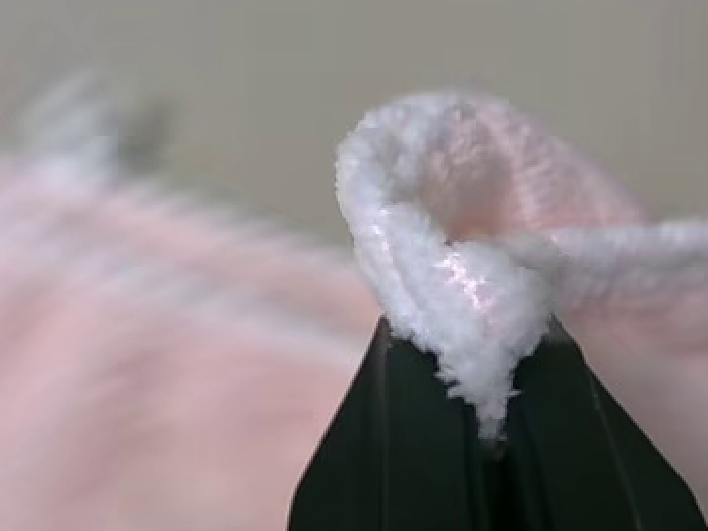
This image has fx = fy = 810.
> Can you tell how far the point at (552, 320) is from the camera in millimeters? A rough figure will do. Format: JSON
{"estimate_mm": 78}
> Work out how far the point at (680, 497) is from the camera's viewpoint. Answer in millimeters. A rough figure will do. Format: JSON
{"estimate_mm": 65}
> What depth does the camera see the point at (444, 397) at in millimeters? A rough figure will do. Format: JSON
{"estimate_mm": 69}
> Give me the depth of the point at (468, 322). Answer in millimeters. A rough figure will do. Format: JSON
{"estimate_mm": 74}
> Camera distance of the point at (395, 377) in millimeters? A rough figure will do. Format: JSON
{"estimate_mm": 72}
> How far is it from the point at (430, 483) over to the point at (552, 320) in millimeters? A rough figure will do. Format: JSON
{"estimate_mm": 23}
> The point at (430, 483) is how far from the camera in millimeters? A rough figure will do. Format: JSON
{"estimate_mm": 63}
